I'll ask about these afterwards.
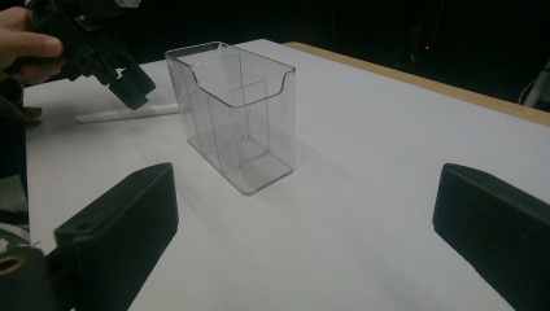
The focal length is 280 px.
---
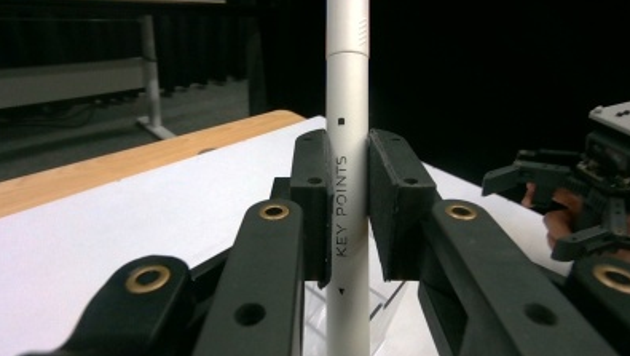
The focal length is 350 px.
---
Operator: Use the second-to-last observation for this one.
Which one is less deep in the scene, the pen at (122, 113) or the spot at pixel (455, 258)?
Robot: The spot at pixel (455, 258).
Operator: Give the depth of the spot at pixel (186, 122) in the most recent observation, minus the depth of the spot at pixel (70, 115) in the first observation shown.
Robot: 172.8 cm.
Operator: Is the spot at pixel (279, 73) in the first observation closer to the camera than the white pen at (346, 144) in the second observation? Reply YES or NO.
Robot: NO.
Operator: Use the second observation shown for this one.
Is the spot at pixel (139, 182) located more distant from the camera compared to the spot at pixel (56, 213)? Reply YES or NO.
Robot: YES.
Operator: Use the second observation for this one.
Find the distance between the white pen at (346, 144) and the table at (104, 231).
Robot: Roughly 35.1 cm.
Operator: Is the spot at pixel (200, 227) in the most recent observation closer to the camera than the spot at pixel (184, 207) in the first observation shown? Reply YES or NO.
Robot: NO.
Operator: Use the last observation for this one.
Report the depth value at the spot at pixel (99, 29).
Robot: Roughly 184.4 cm.
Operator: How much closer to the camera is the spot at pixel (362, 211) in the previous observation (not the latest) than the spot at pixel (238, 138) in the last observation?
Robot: 38.0 cm.
